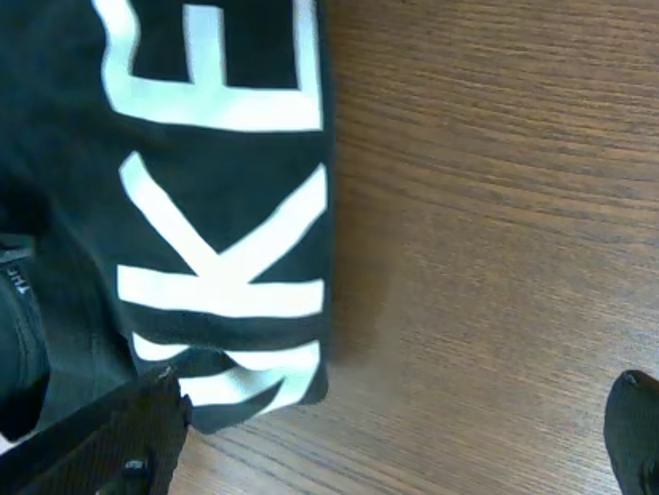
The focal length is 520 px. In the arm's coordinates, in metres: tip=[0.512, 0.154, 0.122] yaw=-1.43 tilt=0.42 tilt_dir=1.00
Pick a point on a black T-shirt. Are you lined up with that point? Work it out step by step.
Black T-shirt: pixel (27, 7)
Where the gripper would land: (497, 245)
Offset right in the picture ≈ -0.177 m
Offset up in the picture ≈ 0.095 m
Picture right, in the arm's axes = (cos(yaw), sin(yaw)) = (cos(-1.43), sin(-1.43)) = (0.140, -0.990)
Picture up, in the arm's axes = (-sin(yaw), cos(yaw)) = (0.990, 0.140)
Move = offset right × picture right + offset up × picture up = -0.177 × (0.140, -0.990) + 0.095 × (0.990, 0.140) = (0.069, 0.189) m
Goal = tip + move = (0.512, 0.154) + (0.069, 0.189) = (0.581, 0.343) m
Distance to move = √(0.069² + 0.189²) = 0.201 m
Lined up (within 0.02 m)? 0.201 ≥ 0.02, so no
